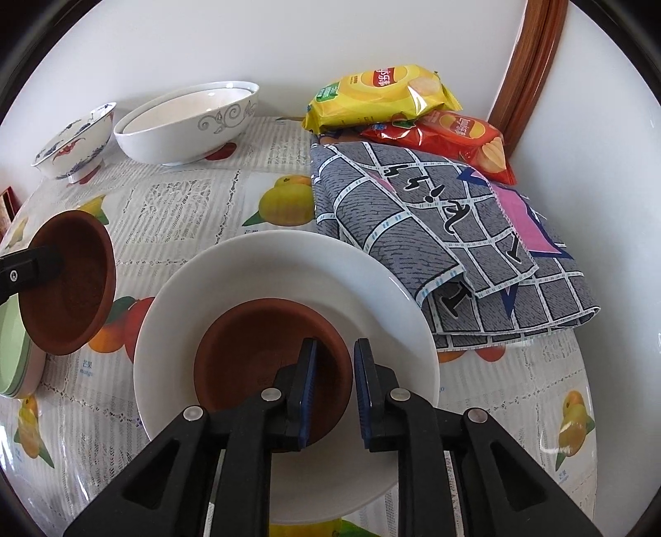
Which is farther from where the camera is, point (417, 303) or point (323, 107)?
point (323, 107)

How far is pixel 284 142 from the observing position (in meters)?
0.29

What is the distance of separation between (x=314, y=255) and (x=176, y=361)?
0.08 metres

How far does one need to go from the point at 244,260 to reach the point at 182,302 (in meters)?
0.04

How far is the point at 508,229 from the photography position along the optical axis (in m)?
0.19

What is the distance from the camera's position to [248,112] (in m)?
0.23

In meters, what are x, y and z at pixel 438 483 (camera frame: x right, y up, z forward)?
(0.024, -0.046, 0.041)

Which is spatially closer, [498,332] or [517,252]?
[498,332]

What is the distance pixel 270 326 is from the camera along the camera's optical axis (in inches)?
4.70

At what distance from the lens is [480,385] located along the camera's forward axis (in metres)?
0.15

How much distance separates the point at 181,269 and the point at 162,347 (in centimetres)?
3.5

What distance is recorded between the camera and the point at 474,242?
0.606ft

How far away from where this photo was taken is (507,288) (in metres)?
0.17

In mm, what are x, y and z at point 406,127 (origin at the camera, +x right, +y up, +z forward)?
(87, 190, 265)

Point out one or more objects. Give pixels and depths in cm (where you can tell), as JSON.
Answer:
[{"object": "grey cloth", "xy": [434, 231]}, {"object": "white plate", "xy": [289, 281], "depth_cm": 12.4}]

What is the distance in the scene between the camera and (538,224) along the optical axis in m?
0.20

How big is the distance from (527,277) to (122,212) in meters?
0.40
